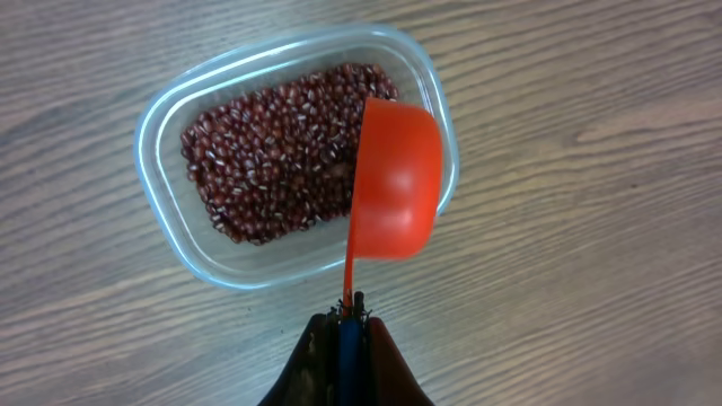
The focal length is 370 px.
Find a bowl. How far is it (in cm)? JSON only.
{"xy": [266, 63], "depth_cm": 17.9}
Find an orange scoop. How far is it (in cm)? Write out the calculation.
Position in the image: (397, 182)
Endpoints: (352, 201), (434, 211)
Apparent size = sqrt((434 - 352)^2 + (211 - 201)^2) = 83 px
Actual size ≈ 2.8 cm
Depth = focal length * actual size / apparent size = 370 * 2.8 / 83 = 12.5 cm
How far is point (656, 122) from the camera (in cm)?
30.8
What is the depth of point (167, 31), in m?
0.225
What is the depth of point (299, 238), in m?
0.269
